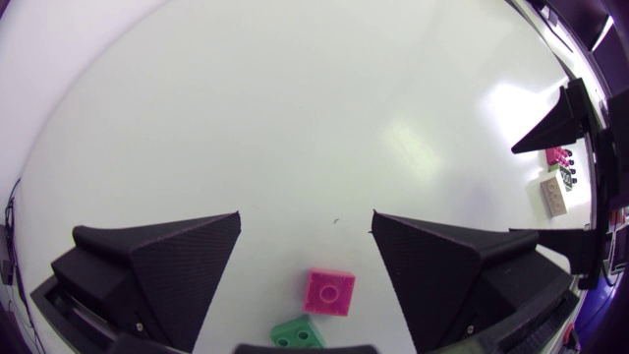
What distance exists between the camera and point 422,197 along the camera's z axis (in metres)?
0.171

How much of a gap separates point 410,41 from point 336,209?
224 millimetres

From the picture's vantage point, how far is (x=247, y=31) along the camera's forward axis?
235 millimetres

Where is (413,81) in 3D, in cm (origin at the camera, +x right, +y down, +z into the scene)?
(11.7, -8.4, 20.9)

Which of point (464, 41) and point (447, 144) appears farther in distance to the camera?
point (464, 41)

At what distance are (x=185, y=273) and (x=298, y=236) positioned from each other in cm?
11.1

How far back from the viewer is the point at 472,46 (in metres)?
0.236

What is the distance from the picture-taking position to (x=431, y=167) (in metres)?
0.179

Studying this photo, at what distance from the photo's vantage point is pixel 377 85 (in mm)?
207

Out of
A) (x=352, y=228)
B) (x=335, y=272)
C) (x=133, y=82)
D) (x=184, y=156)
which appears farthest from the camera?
(x=133, y=82)

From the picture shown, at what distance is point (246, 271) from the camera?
15.5 centimetres

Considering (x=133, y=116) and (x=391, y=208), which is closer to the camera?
(x=391, y=208)

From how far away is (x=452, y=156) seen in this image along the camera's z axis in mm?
182

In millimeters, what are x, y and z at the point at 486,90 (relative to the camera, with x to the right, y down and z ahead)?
(238, -90, 209)

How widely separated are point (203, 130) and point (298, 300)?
16.9cm

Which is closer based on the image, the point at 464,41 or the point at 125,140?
the point at 125,140

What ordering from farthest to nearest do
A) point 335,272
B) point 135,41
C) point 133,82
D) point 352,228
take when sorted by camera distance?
point 135,41 → point 133,82 → point 352,228 → point 335,272

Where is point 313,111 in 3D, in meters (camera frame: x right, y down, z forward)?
(0.008, -0.043, 0.197)

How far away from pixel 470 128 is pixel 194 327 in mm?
276

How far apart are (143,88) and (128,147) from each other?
0.080m

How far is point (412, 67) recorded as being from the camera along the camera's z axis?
0.707ft

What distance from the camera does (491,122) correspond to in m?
0.195

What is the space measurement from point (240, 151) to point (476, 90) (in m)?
0.282
